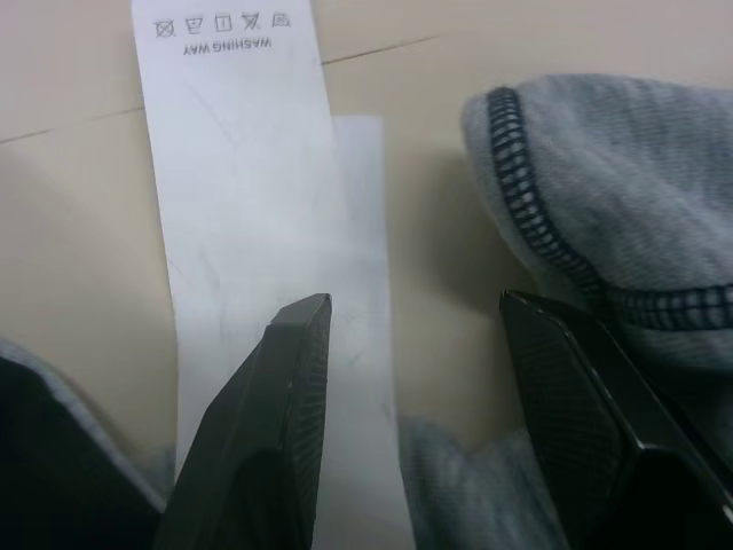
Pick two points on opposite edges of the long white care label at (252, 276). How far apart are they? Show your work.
Actual span ≈ 5.0 cm
Endpoints: (170, 285), (387, 263)
Apparent span = √((387 − 170)² + (285 − 263)²) = 218 px
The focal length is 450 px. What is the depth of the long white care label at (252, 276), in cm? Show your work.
Depth = focal length × actual span / apparent span = 450 × 5.0 / 218 = 10.3 cm
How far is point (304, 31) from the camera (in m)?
0.120
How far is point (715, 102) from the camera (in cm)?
7.6
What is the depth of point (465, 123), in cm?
8.8
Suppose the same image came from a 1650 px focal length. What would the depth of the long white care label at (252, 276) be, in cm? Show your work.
Depth = focal length × actual span / apparent span = 1650 × 5.0 / 218 = 37.8 cm
